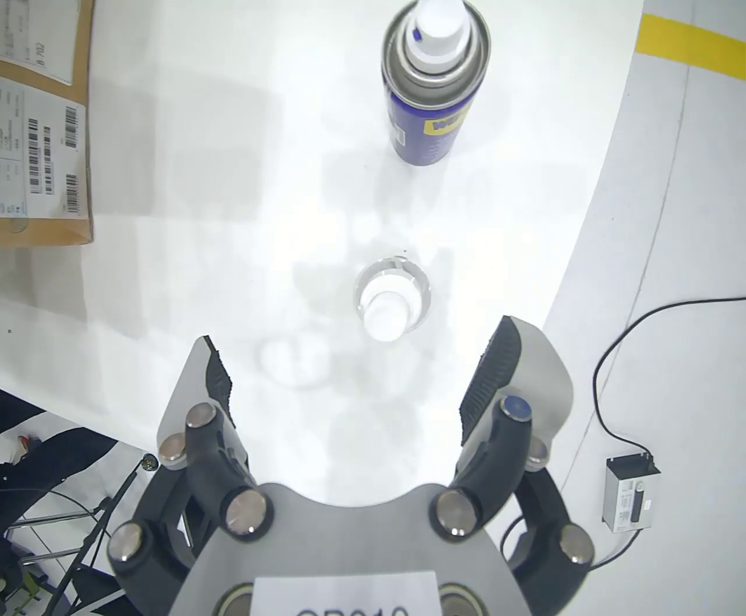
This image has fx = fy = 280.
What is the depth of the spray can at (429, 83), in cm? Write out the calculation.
Real span ≈ 3.8 cm
Opposite edges: (383, 83), (481, 83)
Span in the image = 481 - 383 = 98 px
Distance from the camera = focal length · real span / span in the image = 280 · 3.8 / 98 = 10.9 cm
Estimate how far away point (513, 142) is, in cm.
17.9
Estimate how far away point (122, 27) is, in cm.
19.9
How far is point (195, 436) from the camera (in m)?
0.073
